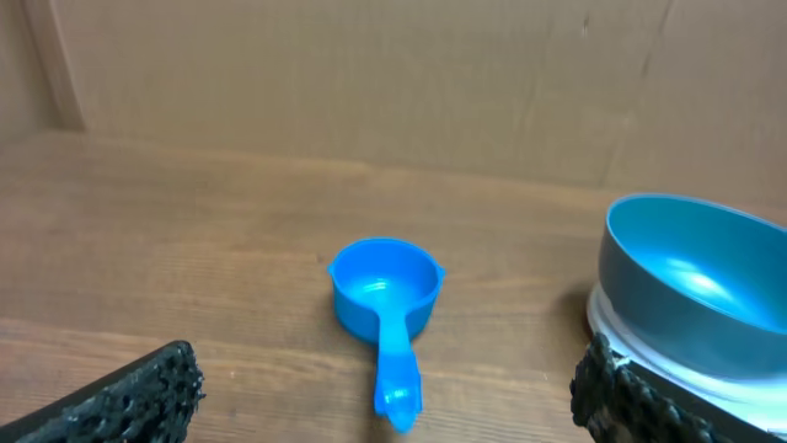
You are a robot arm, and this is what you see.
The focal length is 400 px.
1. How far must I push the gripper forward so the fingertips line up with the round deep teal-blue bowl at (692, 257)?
23.5 cm or so.
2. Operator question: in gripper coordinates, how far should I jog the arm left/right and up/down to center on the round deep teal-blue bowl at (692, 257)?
In the gripper's own frame, pointing the fingers straight at the round deep teal-blue bowl at (692, 257) calls for a shift of 26.8 cm to the right and 11.3 cm down.
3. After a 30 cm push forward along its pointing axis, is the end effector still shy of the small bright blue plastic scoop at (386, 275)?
nope
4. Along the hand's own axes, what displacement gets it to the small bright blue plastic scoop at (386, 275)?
The gripper should go 0.7 cm to the left, 13.1 cm down and 23.6 cm forward.
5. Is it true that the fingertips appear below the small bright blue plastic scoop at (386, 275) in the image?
Yep.
